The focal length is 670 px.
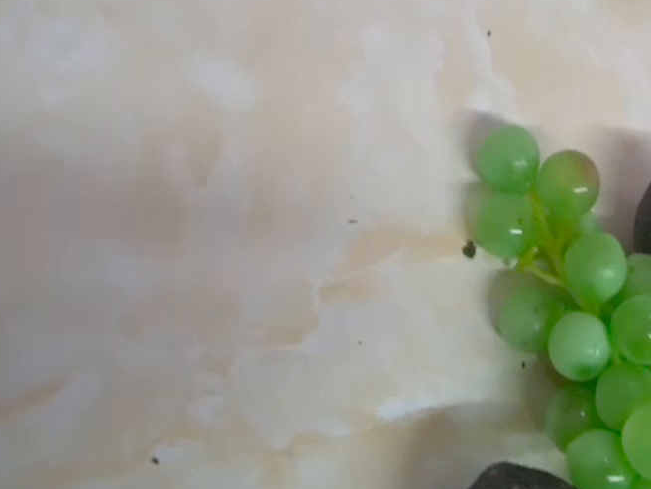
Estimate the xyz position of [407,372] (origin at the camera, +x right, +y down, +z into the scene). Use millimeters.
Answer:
(24, 34, 189)

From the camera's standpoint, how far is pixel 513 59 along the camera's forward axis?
21.2 centimetres

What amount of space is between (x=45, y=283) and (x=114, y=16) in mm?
62

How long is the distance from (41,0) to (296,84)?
0.059m

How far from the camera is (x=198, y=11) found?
0.611 feet

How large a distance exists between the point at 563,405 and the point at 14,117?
0.151m

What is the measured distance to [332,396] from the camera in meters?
0.183

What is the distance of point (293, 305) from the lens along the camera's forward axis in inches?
7.20

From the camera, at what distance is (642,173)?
0.729ft

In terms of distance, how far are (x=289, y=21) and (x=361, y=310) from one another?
77 mm

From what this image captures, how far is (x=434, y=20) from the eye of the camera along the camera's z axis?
0.673ft

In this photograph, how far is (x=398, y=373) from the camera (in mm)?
188

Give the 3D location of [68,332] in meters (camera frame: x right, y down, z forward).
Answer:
(-0.053, 0.018, 0.169)

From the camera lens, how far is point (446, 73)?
0.670 feet

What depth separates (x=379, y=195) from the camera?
0.634 ft

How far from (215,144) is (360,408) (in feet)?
0.245

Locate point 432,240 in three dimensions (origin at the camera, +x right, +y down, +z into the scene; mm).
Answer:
(33, -1, 196)

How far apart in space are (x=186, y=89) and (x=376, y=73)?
0.051 m
